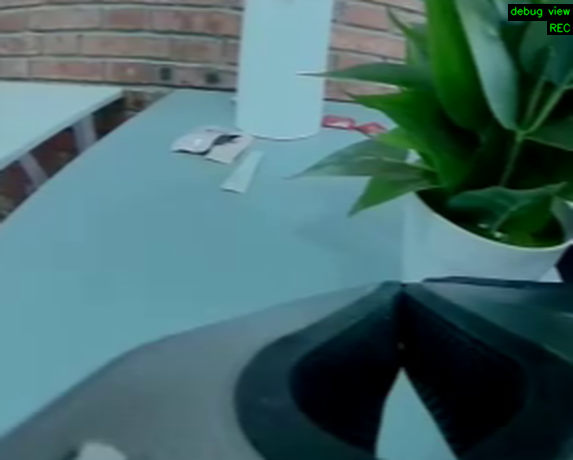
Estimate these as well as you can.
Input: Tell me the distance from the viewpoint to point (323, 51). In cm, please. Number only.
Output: 37.4
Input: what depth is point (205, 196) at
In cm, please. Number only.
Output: 30.6
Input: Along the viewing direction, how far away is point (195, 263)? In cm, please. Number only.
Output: 23.8
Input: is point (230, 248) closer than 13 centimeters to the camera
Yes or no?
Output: No.
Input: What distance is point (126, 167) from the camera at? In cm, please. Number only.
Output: 34.3
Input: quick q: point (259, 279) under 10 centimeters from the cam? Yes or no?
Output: No.
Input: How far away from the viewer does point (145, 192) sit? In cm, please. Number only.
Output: 30.7
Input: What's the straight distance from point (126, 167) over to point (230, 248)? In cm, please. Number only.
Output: 18.7
